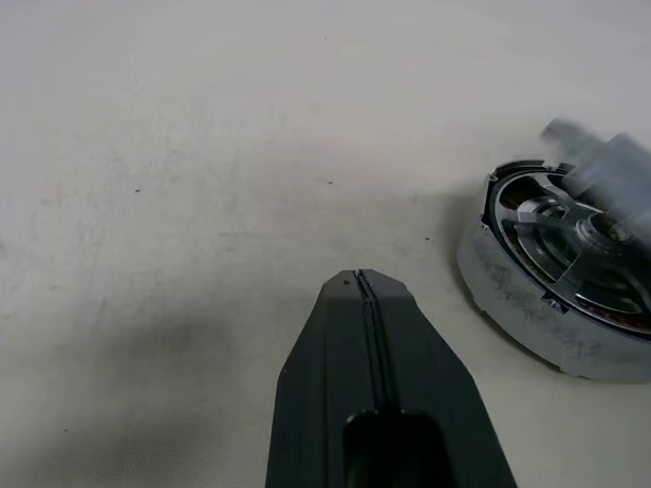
Checking the spoked rotor @ (576, 248) against the point at (161, 83), the farther from the camera turns out to be the point at (161, 83).
Of the motor housing @ (560, 311) and the point at (427, 278), the shallower in depth is the motor housing @ (560, 311).
Of the point at (31, 390) and the point at (62, 275), the more remote from the camera is the point at (62, 275).
Of the two, the point at (262, 213) and the point at (291, 296), the farther is the point at (262, 213).
Seen from the camera, the point at (314, 232) lies at a depth of 0.17 m.
